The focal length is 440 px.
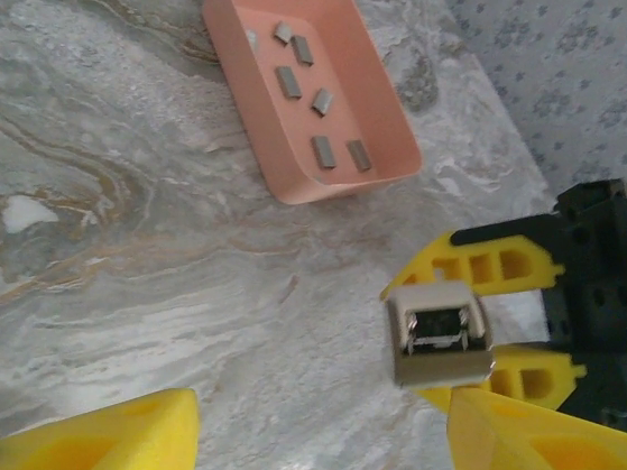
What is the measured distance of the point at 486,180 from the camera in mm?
495

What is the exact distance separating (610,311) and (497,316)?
0.276 meters

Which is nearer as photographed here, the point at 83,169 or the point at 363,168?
the point at 83,169

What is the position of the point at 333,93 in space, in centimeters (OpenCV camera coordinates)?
(1.7, -12.0, 37.9)

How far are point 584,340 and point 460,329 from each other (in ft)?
0.247

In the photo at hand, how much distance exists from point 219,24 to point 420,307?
10.19 inches

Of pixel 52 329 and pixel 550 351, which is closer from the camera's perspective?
pixel 550 351

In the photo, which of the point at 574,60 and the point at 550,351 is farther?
the point at 574,60

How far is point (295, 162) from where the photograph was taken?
0.267 meters

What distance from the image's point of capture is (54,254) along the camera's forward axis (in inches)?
8.24

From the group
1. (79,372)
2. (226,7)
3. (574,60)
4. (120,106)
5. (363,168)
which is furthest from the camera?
(574,60)

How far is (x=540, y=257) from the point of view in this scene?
15.2 centimetres

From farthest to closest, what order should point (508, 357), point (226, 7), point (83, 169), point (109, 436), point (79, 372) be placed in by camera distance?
point (226, 7), point (83, 169), point (79, 372), point (508, 357), point (109, 436)

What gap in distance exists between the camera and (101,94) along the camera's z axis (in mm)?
254

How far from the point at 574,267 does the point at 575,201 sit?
0.120 feet

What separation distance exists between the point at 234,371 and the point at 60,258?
106 mm

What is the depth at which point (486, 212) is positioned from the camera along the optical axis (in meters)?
0.469

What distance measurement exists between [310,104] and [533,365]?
0.873 ft

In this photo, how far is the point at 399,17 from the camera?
51.1 cm

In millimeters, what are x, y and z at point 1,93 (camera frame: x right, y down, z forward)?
(-157, -71, 222)

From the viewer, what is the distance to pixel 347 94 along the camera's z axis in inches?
15.15

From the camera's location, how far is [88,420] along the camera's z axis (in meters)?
0.074

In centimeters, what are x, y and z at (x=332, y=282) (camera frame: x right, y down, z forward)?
(1.3, 3.3, 30.7)
